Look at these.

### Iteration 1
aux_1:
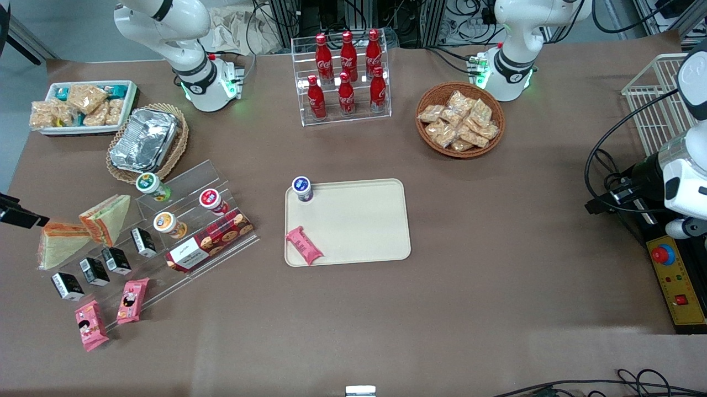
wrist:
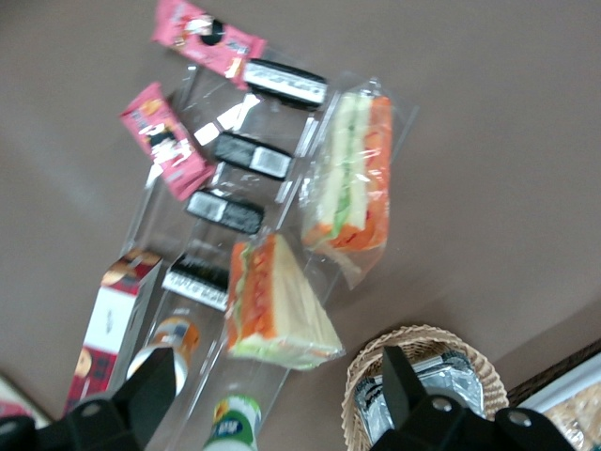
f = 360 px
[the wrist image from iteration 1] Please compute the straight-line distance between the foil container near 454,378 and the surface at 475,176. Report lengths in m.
0.268 metres
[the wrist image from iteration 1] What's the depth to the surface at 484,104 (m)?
0.473 metres

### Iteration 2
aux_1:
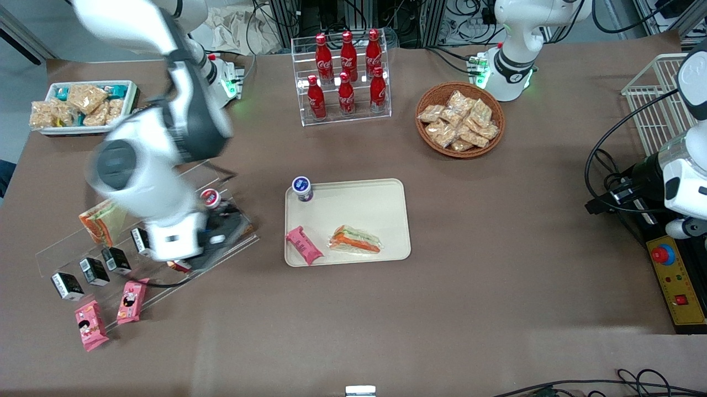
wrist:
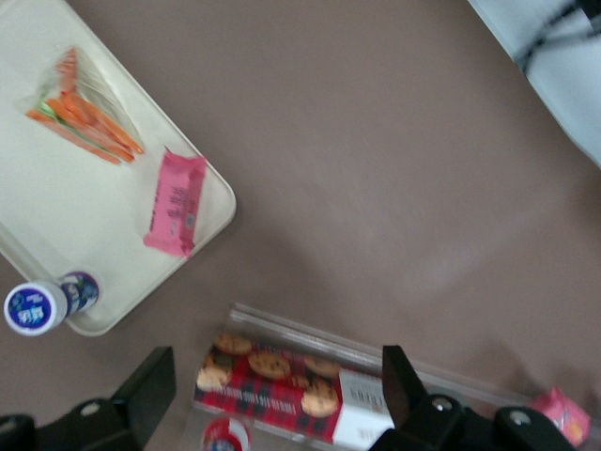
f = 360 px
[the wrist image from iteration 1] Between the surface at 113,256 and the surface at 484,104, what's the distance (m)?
0.541 metres
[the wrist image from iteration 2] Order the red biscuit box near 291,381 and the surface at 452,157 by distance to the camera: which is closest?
the red biscuit box near 291,381
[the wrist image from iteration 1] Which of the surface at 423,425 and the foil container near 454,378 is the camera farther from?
the foil container near 454,378
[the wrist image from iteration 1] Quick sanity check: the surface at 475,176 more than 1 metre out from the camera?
nope
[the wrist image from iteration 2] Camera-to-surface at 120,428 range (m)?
0.089 metres
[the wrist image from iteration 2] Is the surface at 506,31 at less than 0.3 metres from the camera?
nope
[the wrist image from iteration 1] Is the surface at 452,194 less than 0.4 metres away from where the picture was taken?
nope
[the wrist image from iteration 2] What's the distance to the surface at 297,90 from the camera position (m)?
0.446 metres
